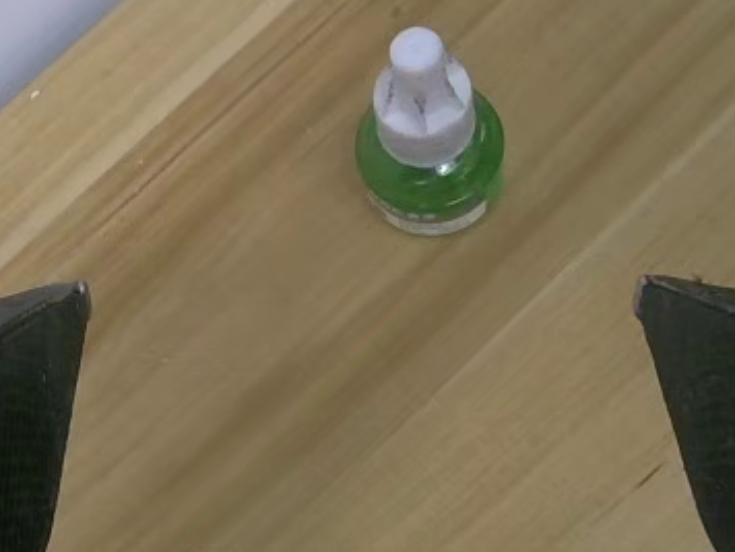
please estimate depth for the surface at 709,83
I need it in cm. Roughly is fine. About 30 centimetres from the camera.
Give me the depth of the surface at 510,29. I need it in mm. 318 millimetres from the camera.
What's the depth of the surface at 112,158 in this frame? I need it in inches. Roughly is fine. The depth is 13 inches.
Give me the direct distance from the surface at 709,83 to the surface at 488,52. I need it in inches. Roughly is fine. It's about 3 inches.
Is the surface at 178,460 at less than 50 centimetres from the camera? yes
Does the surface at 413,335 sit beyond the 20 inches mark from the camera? no
